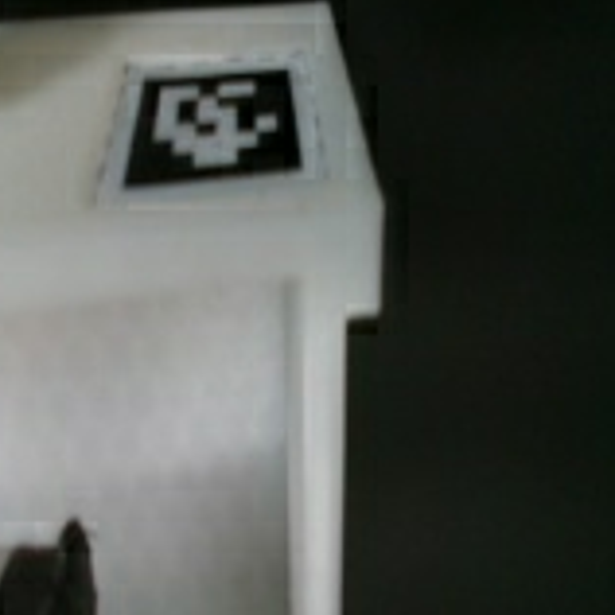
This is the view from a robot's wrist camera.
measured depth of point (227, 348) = 12 cm
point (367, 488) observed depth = 13 cm
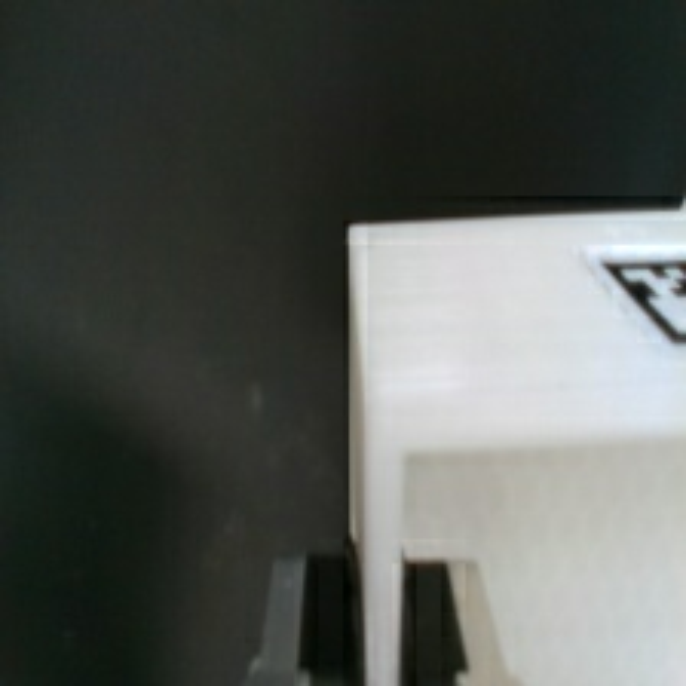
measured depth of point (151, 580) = 17 cm
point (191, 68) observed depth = 13 cm
